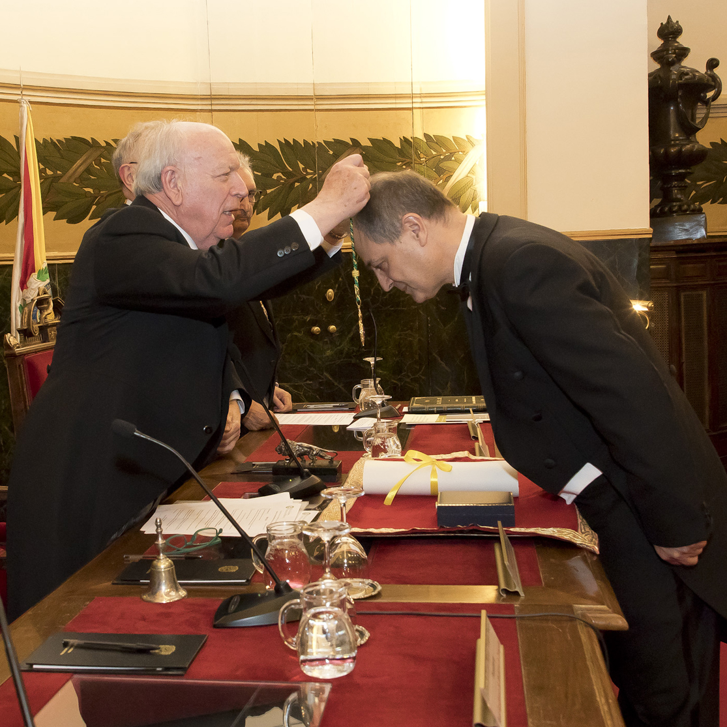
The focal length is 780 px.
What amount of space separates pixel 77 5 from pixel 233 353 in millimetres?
4195

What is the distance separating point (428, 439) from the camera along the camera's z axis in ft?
7.83

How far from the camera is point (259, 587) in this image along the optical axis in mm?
1338

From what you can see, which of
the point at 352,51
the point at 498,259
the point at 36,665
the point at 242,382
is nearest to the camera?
the point at 36,665

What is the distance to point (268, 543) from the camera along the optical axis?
4.18 ft

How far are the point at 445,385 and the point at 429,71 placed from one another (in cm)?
212

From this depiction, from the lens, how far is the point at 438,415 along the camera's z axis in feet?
9.17

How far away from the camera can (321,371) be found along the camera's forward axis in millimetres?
5359

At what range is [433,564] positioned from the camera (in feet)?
4.58

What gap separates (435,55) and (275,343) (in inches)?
126

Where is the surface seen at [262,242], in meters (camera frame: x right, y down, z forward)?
(-0.22, -0.27, 1.73)

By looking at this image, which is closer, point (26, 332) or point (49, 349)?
point (49, 349)

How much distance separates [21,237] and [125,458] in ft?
10.6

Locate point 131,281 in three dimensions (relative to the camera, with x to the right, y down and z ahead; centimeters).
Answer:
(-53, -19, 179)

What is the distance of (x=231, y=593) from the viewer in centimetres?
133

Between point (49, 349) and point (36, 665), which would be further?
point (49, 349)

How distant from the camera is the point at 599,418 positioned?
1500 mm

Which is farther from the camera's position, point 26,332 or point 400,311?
point 400,311

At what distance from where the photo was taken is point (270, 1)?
5.15m

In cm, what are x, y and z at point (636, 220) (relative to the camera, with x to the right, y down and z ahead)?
(160, -84, 454)

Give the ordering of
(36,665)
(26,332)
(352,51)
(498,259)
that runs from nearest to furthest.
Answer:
(36,665)
(498,259)
(26,332)
(352,51)

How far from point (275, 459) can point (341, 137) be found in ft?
11.7

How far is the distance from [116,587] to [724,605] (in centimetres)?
123
